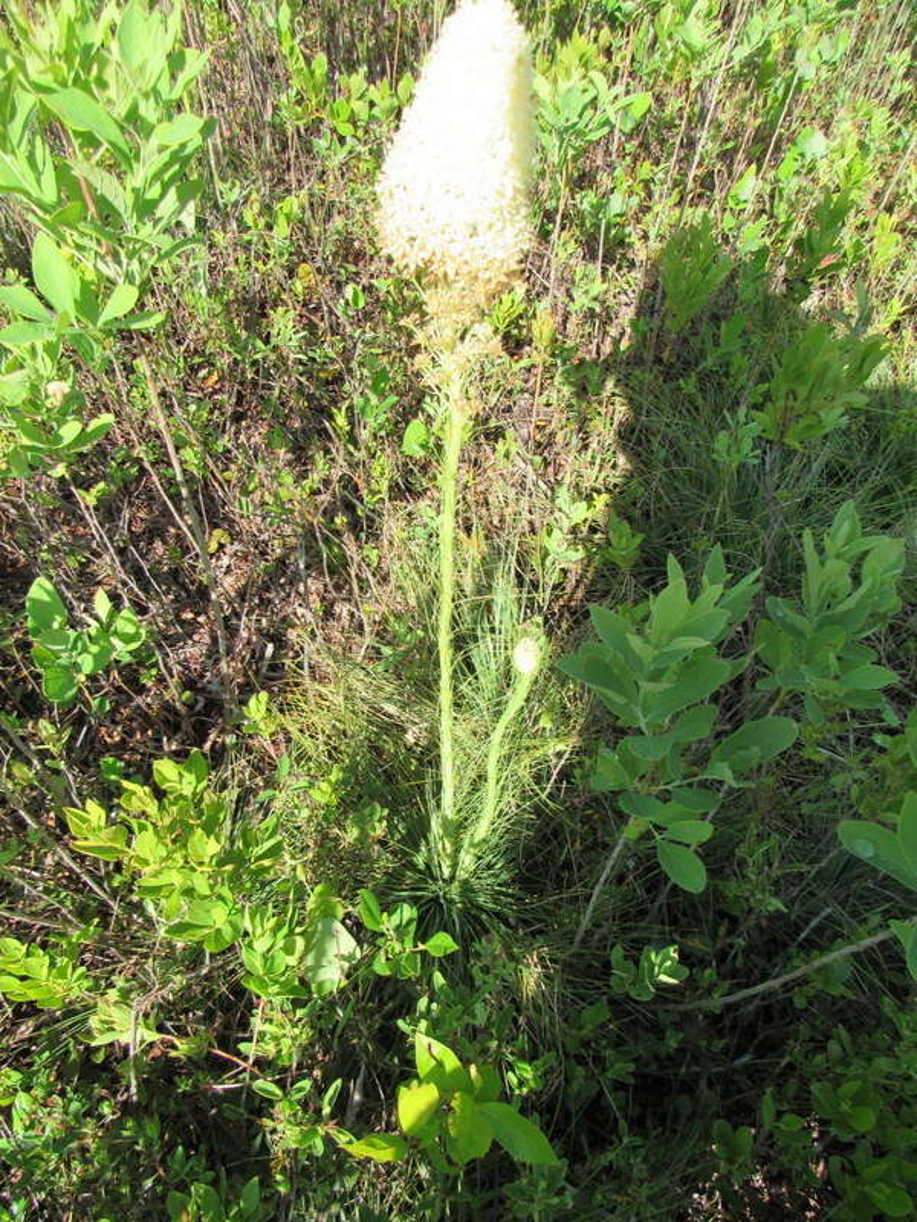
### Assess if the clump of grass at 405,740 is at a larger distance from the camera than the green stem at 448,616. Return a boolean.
true

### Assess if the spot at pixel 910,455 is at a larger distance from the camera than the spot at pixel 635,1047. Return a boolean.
true

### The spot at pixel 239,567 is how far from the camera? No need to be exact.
842 millimeters

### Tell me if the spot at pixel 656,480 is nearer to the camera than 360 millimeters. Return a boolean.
false

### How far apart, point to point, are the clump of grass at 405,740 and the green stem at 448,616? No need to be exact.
252 millimeters

